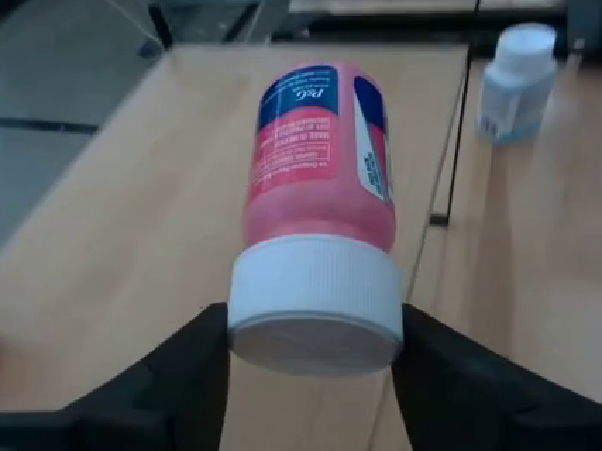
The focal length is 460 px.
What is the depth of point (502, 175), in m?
0.379
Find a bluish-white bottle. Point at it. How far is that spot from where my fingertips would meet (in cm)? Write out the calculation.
Where the fingertips would meet: pixel (316, 331), depth ≈ 11.0 cm
Bluish-white bottle: pixel (518, 79), depth ≈ 35.7 cm
Ahead = object depth − fingertip depth = 35.7 − 11.0 = 24.7 cm
Right of the fingertips ≈ 18.3 cm
Down from the fingertips ≈ -15.5 cm
Total distance = √(ahead² + right² + down²) = √(24.7² + 18.3² + (-15.5)²) = 34.4 cm
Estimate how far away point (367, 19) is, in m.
0.545
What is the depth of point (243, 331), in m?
0.089
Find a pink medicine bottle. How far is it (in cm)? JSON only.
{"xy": [316, 148], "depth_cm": 10.1}
